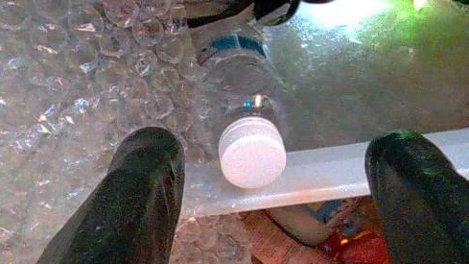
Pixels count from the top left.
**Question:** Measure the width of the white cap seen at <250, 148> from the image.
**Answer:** The white cap seen at <250, 148>: about 1.2in.

